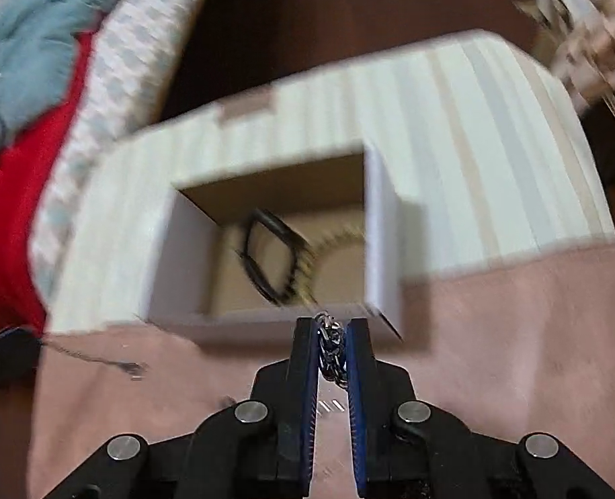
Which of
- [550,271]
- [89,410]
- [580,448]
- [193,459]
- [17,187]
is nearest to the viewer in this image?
[193,459]

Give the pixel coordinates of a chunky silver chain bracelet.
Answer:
(329,352)

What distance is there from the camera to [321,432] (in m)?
0.274

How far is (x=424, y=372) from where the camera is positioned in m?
0.265

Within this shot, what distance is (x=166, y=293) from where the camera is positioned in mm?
321

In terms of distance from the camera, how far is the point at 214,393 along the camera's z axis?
0.321 m

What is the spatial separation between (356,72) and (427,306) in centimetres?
27.0

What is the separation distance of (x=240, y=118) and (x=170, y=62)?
40.2 cm

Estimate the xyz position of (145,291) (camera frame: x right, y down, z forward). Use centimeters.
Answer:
(-12.5, 3.4, 30.1)

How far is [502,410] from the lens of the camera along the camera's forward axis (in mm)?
232

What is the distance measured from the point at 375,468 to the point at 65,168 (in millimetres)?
632

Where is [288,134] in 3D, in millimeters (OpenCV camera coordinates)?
(-20, -118, 416)

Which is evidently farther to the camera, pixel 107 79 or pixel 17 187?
pixel 107 79

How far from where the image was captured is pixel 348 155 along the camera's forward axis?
0.953 feet

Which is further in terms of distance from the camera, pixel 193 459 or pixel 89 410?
pixel 89 410

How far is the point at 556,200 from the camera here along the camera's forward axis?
273mm

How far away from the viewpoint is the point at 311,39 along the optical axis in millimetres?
1266

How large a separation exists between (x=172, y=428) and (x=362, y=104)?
35.3 cm
